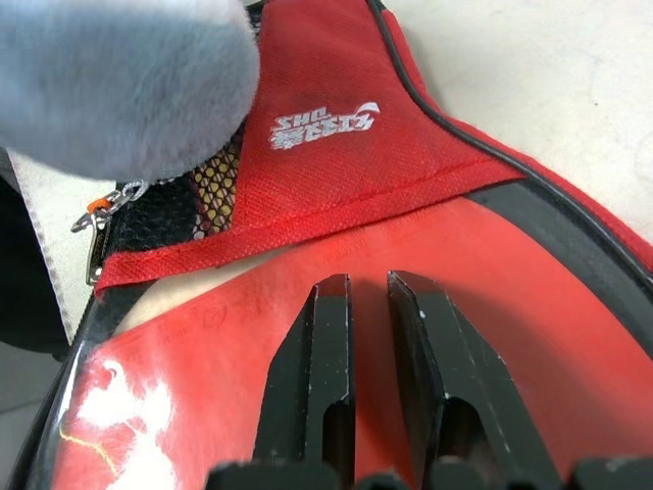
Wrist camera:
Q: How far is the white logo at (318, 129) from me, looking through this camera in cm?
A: around 13.2 centimeters
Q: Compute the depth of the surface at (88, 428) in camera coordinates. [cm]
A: around 10.1 centimeters
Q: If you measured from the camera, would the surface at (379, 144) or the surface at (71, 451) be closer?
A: the surface at (71, 451)
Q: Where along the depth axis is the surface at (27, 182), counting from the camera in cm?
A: around 18.7 centimeters
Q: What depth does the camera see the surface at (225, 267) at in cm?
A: around 12.3 centimeters
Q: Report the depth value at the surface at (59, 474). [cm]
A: around 9.6 centimeters
